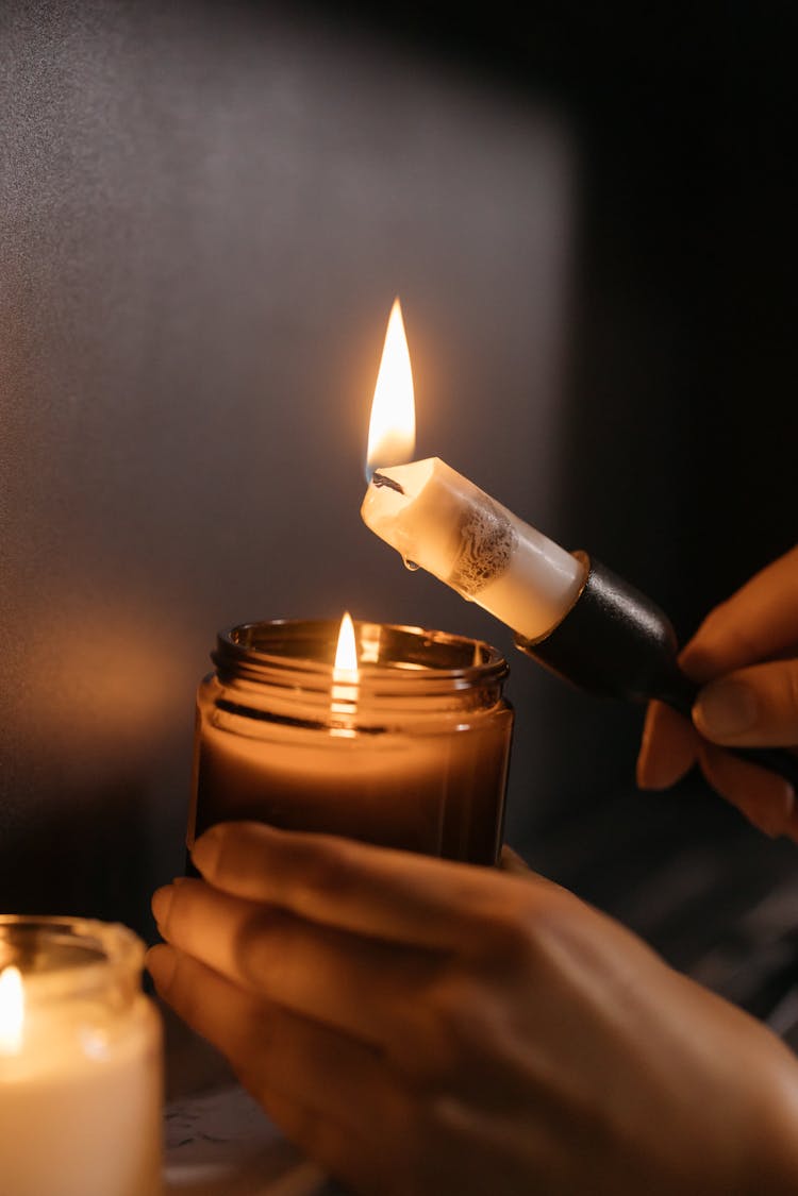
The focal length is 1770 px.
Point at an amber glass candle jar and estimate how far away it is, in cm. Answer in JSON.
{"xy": [355, 738], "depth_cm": 38.2}
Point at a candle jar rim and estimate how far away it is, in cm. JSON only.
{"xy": [375, 652], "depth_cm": 45.0}
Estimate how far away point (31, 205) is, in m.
0.402
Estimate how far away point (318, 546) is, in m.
0.497
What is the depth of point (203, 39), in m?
0.433
